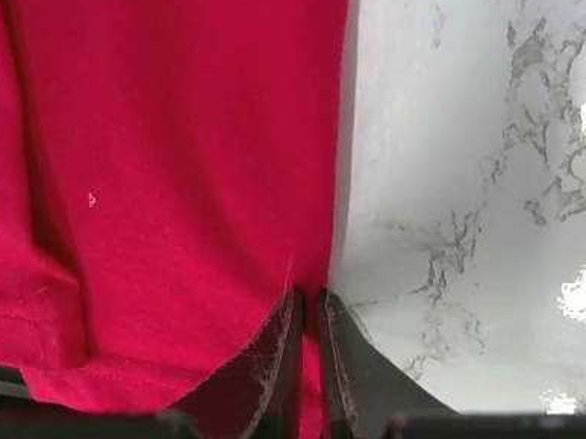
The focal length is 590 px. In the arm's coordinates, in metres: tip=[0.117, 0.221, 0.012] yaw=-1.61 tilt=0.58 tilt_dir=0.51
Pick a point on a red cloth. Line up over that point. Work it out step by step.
Red cloth: at (88, 49)
Where the gripper would land: (310, 304)
Offset right in the image ~ -0.052 m
Offset up in the image ~ 0.061 m
Image right, in the arm's axes = (cos(yaw), sin(yaw)) = (cos(-1.61), sin(-1.61)) = (-0.039, -0.999)
Image up, in the arm's axes = (-sin(yaw), cos(yaw)) = (0.999, -0.039)
Move = offset right * image right + offset up * image up = -0.052 * (-0.039, -0.999) + 0.061 * (0.999, -0.039) = (0.063, 0.050) m
New position = tip + move = (0.117, 0.221) + (0.063, 0.050) = (0.180, 0.271) m
Length of the move = sqrt(0.063**2 + 0.050**2) = 0.080 m
Lined up before the move (within 0.02 m)? 0.080 >= 0.02, so no
